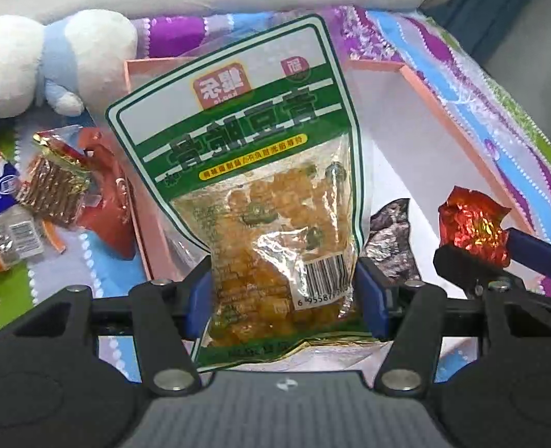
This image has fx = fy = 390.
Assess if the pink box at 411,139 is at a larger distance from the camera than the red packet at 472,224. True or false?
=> True
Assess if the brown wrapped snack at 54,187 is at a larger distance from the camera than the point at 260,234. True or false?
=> True
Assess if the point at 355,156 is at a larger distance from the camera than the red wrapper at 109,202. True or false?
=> False
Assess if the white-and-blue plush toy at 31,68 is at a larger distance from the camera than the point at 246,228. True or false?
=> True
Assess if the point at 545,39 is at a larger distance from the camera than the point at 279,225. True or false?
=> True
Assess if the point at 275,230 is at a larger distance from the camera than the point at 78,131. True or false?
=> False
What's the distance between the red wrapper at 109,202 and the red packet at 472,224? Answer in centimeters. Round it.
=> 27 centimeters
